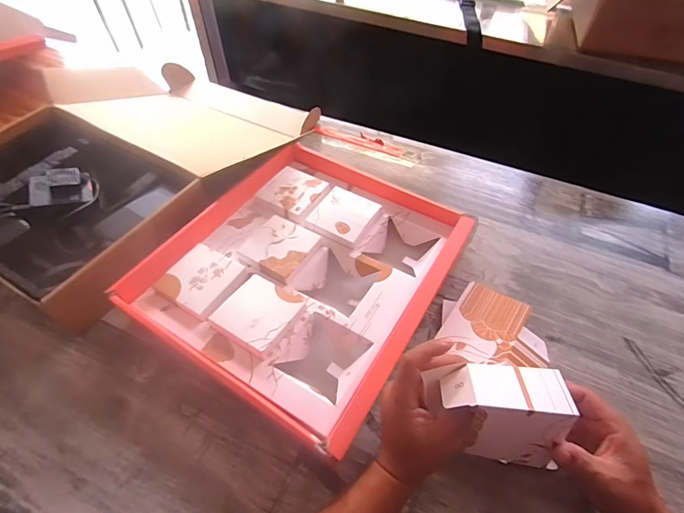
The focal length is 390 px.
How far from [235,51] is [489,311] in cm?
235.2

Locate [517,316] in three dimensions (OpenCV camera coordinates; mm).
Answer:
(224, 77, 488)

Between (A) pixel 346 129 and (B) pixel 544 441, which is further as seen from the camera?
(A) pixel 346 129

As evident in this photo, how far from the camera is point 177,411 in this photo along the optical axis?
468mm

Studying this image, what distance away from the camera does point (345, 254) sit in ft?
1.839

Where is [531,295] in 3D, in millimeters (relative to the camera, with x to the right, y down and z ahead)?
(276, 57, 556)

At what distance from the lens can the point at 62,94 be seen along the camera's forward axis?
0.759 m

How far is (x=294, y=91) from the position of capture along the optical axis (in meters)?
1.534

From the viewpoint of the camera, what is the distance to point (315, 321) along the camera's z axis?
495mm

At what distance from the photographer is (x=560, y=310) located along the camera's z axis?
54.1 centimetres

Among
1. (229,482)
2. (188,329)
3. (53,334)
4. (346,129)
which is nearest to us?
(229,482)

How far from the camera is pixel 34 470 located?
0.433 meters

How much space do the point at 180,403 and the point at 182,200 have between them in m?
0.288

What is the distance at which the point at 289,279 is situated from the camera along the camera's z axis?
523mm

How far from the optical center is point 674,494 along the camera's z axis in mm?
406

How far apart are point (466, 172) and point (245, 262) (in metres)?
0.444

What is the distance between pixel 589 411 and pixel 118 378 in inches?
21.06

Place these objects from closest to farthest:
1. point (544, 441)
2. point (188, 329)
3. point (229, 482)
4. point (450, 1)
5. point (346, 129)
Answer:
point (544, 441) → point (229, 482) → point (188, 329) → point (346, 129) → point (450, 1)

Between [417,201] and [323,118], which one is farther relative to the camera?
[323,118]

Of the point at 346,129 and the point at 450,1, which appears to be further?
the point at 450,1

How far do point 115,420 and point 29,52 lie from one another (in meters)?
0.969

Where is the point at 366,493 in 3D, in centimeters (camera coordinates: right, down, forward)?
(2.2, 21.7, 35.5)

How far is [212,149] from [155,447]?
0.526m
